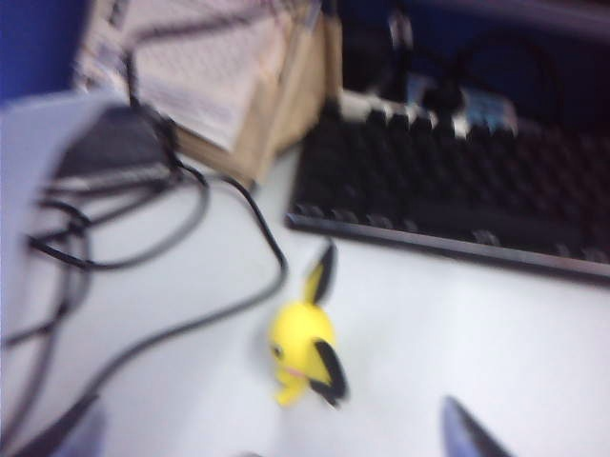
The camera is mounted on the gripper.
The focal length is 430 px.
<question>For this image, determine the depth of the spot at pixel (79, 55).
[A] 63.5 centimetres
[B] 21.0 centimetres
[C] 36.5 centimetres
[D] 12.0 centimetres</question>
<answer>C</answer>
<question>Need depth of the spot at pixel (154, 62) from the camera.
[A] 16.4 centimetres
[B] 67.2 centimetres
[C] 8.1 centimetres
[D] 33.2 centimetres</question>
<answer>D</answer>
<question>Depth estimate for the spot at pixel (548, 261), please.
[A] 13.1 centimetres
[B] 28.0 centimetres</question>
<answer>B</answer>
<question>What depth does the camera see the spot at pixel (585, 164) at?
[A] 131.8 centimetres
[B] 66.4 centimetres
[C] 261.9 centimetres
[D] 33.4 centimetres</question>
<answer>D</answer>
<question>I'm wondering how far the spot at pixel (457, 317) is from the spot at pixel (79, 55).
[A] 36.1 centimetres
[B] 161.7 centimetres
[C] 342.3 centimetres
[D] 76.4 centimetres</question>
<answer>A</answer>
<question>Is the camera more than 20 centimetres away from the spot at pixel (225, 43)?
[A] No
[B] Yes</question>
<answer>B</answer>
